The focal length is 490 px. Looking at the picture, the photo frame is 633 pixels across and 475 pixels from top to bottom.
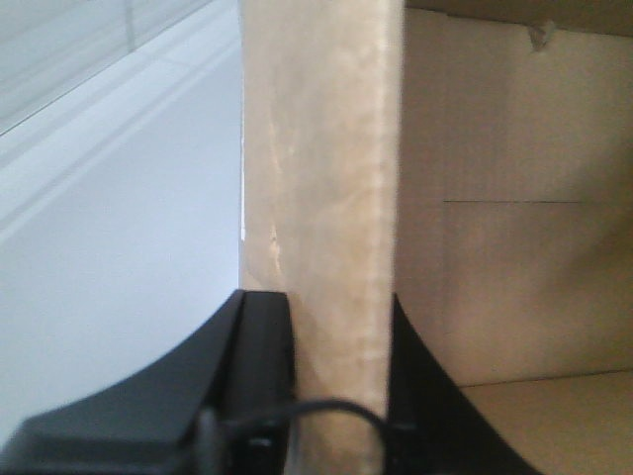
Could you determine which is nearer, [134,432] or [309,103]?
[134,432]

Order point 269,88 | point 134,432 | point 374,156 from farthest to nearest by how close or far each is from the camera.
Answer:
1. point 269,88
2. point 374,156
3. point 134,432

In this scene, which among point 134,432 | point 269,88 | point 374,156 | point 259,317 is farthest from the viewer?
point 269,88

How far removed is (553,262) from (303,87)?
31.3 centimetres

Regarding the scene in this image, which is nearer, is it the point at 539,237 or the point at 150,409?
the point at 150,409

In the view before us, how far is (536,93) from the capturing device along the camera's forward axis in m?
0.347

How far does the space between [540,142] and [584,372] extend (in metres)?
0.170

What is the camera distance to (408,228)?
1.092 ft

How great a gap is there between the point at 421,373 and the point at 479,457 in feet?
0.062

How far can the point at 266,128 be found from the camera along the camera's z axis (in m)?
0.145

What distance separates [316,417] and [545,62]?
0.346 metres

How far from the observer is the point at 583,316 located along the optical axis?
0.359m

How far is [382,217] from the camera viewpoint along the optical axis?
7.3cm

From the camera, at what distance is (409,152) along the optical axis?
0.334 meters

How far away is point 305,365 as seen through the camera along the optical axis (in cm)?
9.0

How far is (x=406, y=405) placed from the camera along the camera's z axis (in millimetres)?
71

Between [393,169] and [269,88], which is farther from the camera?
[269,88]

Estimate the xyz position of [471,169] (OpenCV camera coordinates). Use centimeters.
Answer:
(11.5, -3.2, 34.1)

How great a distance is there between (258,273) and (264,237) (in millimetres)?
16

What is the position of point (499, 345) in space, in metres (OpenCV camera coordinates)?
(0.137, 0.092, 0.347)

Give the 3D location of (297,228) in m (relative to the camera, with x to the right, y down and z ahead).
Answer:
(-0.002, 0.003, 0.108)

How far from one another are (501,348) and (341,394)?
311mm

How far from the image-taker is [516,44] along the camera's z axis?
0.341m
